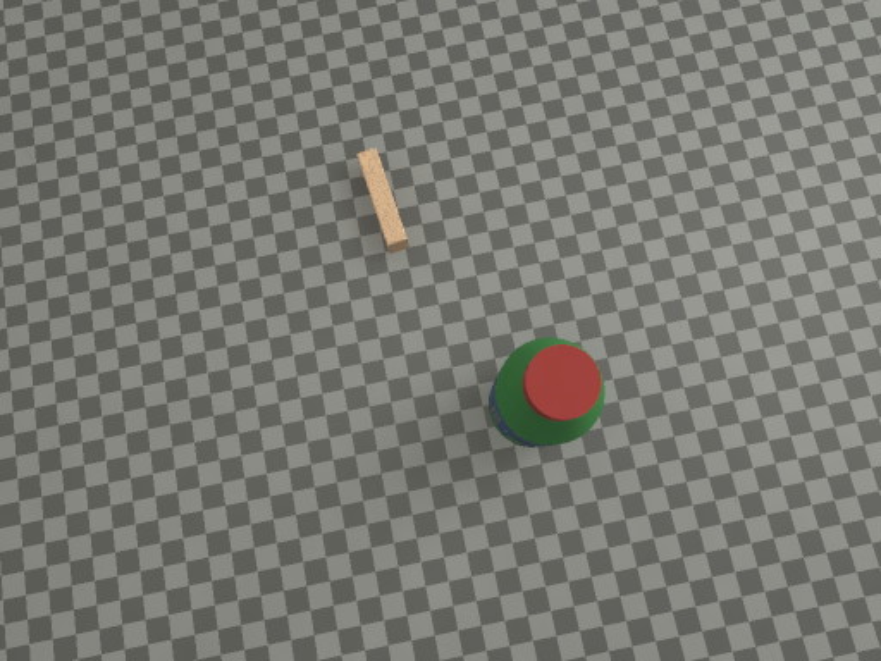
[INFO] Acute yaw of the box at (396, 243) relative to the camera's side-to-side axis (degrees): 71
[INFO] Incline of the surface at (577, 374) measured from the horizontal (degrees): 0
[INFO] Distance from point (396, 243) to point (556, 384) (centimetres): 15.1
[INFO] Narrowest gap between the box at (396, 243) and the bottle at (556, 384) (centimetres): 9.2
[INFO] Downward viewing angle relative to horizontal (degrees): 79
